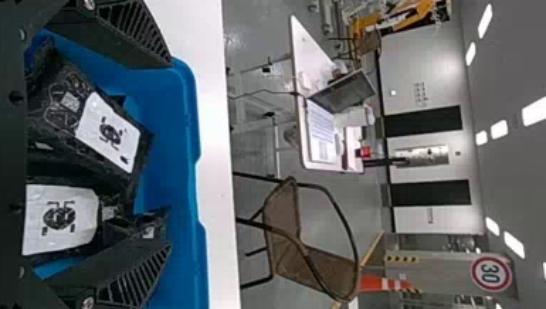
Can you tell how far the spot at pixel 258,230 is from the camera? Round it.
7 ft
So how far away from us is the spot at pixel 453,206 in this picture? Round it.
23 ft
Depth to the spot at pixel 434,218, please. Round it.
24 ft
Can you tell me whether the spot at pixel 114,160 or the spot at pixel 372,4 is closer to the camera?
the spot at pixel 114,160
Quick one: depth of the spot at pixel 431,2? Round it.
17 ft
